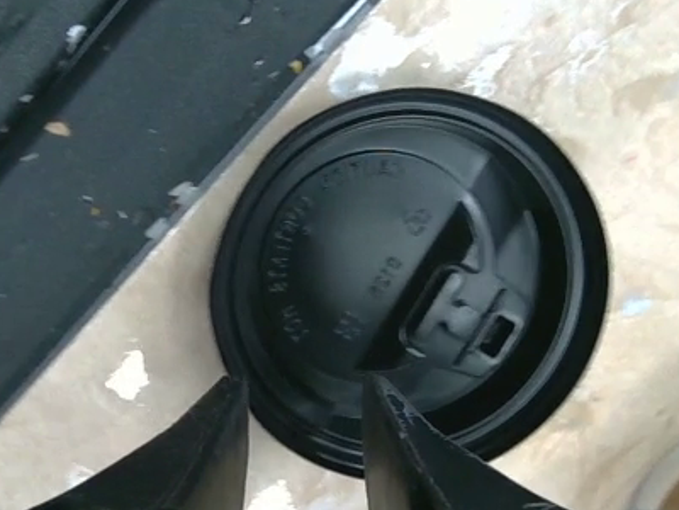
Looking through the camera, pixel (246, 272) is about 16 centimeters away.
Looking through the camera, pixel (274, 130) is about 16 centimeters away.
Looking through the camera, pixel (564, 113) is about 17 centimeters away.
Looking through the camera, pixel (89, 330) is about 16 centimeters away.
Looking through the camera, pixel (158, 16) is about 16 centimeters away.
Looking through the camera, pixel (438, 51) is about 16 centimeters away.
